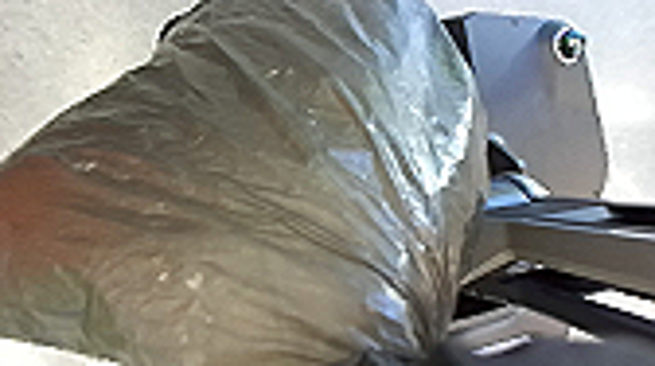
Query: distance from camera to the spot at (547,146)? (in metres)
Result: Roughly 0.525 m from the viewpoint.
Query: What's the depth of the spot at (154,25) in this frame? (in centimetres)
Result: Maybe 71.8 cm.
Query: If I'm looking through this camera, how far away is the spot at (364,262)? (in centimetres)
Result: Estimated at 12.5 cm.
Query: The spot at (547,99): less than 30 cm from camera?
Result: No.
